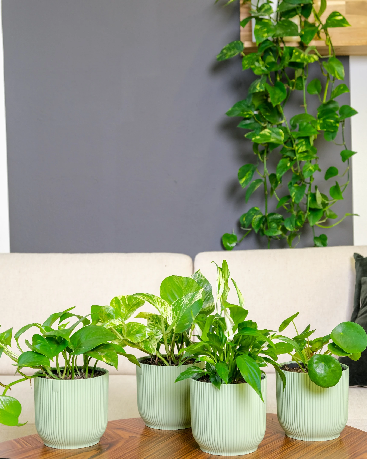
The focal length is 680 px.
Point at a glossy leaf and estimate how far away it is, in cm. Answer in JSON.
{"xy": [250, 372], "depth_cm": 117.6}
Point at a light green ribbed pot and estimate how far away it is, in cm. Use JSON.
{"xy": [227, 417], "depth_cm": 123.5}
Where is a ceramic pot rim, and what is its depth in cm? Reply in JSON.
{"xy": [230, 385], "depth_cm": 123.1}
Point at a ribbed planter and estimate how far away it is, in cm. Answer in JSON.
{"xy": [71, 410], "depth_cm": 127.8}
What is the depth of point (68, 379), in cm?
131.3
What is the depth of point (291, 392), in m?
1.319
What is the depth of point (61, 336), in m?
1.251
